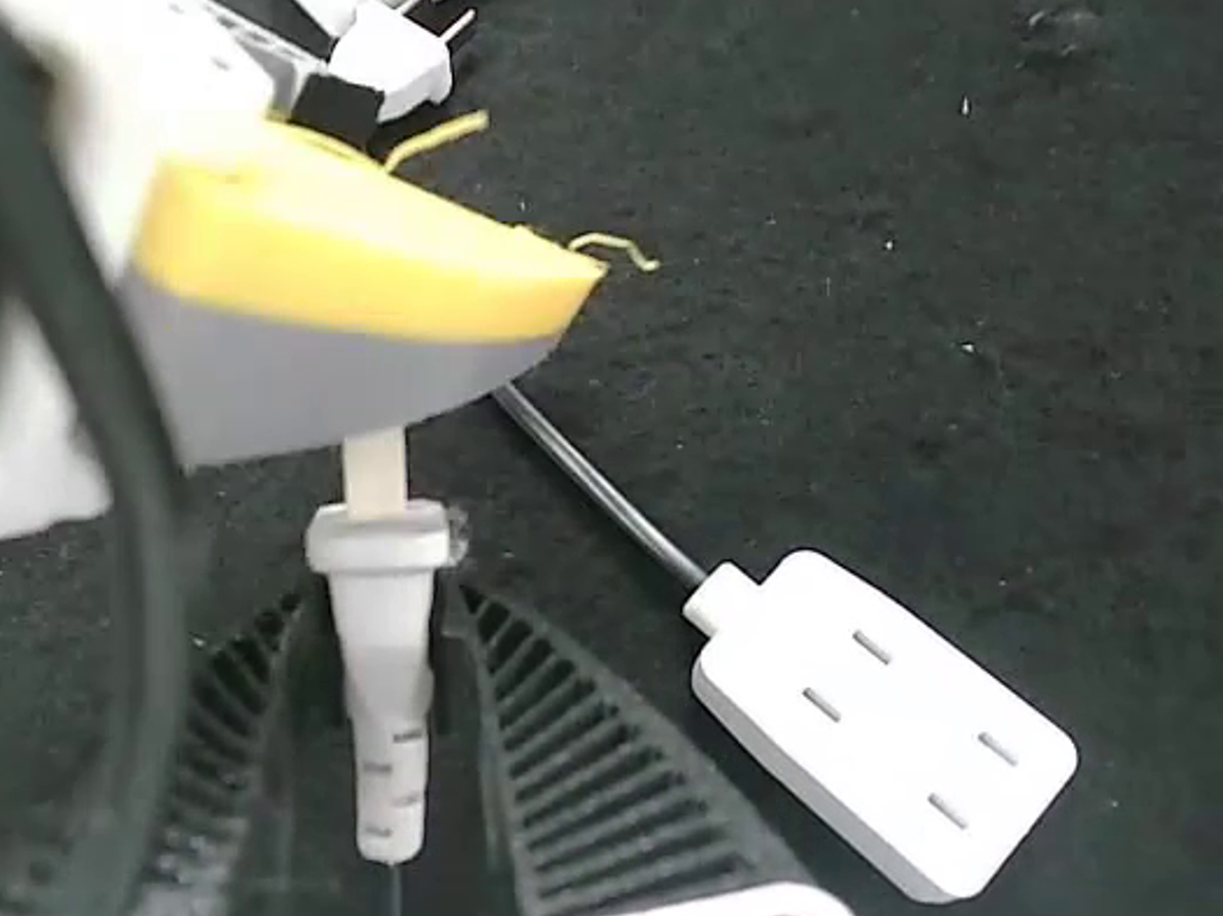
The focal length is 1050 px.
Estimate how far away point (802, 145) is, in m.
0.225
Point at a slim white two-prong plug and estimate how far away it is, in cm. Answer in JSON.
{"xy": [373, 705], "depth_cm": 12.2}
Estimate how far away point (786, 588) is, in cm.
16.3
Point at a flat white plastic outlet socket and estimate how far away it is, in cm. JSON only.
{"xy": [886, 716], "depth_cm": 15.3}
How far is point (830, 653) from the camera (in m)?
0.158
